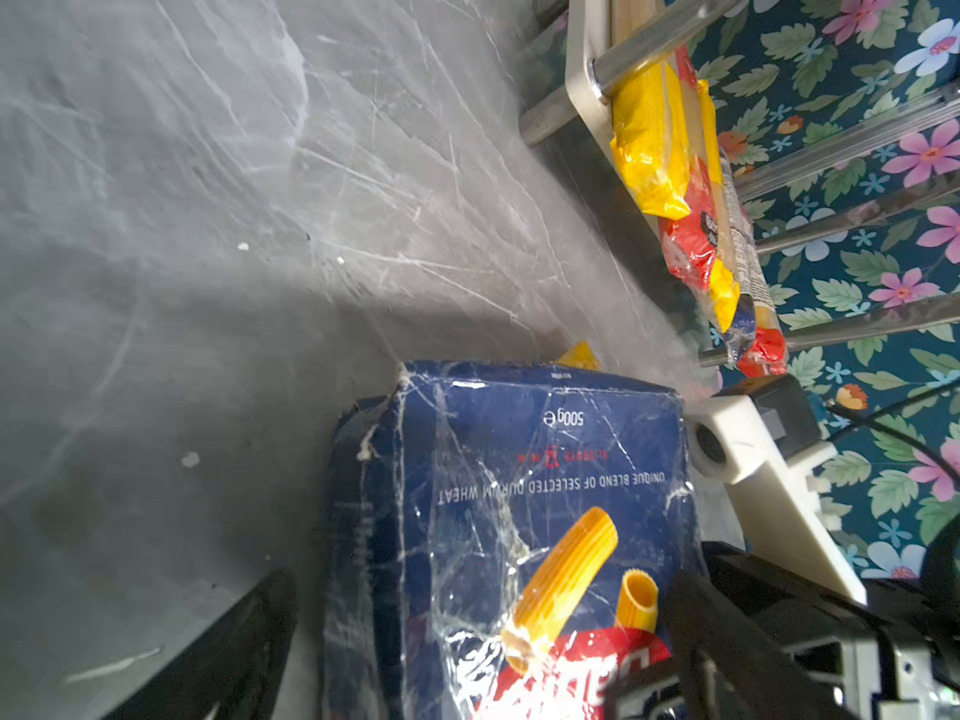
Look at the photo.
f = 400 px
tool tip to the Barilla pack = 1.5 cm
